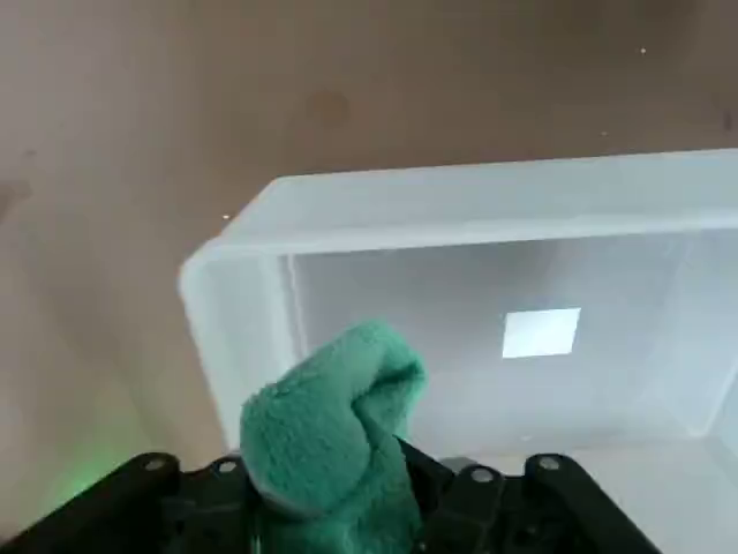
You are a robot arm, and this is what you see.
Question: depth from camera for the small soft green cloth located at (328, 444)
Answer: about 4.2 inches

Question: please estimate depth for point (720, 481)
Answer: about 12.5 inches

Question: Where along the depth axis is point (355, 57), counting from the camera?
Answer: about 7.7 inches

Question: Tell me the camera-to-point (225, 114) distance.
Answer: about 8.2 inches

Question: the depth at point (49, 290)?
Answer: about 10.0 inches

